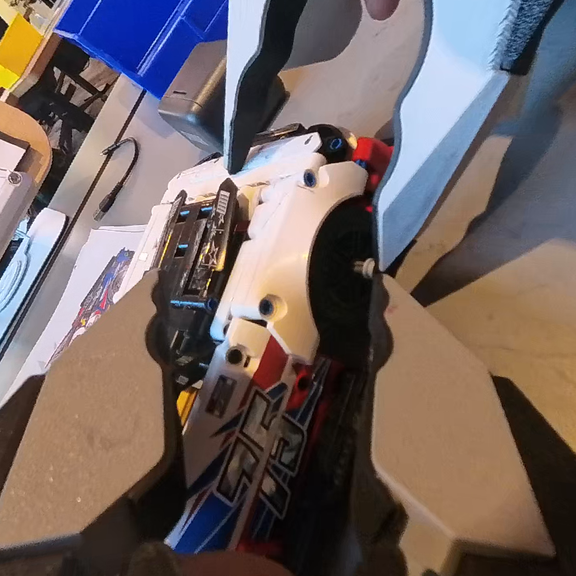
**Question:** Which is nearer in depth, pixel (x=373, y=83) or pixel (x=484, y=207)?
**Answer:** Pixel (x=484, y=207)

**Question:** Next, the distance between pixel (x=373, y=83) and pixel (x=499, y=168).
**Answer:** 4.1 in

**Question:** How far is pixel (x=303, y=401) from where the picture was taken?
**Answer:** 5.7 in

